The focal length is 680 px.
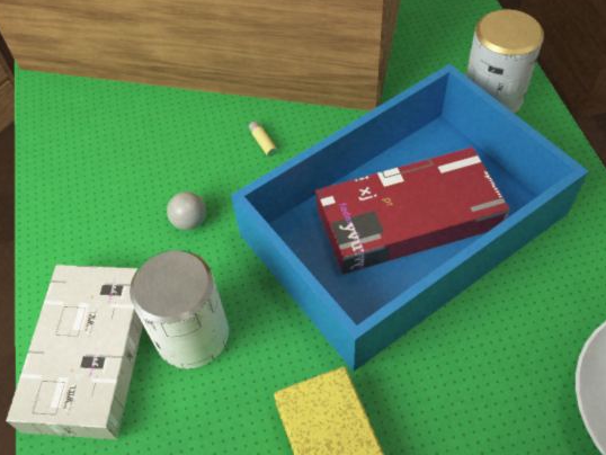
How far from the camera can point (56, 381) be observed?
0.625m

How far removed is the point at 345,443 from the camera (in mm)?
582

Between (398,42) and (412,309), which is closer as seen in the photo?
(412,309)

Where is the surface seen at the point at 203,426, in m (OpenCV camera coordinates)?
(-0.093, 0.186, 0.634)

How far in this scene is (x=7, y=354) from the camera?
1.647m

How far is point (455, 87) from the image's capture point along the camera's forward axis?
77.5cm

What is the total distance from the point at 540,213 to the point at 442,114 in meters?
0.204

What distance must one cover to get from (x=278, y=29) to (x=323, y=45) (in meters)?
0.054

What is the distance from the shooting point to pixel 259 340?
67.9cm

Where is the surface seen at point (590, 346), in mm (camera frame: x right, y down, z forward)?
(260, 108, 619)

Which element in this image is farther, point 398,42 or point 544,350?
point 398,42

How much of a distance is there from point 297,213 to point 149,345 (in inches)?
8.47

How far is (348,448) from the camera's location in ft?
1.902

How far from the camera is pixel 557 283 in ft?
2.297

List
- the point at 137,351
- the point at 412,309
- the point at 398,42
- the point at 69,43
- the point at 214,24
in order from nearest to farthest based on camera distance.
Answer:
the point at 412,309
the point at 137,351
the point at 214,24
the point at 69,43
the point at 398,42

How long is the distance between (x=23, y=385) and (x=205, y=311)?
19.1 cm

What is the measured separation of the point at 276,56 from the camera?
2.625 feet
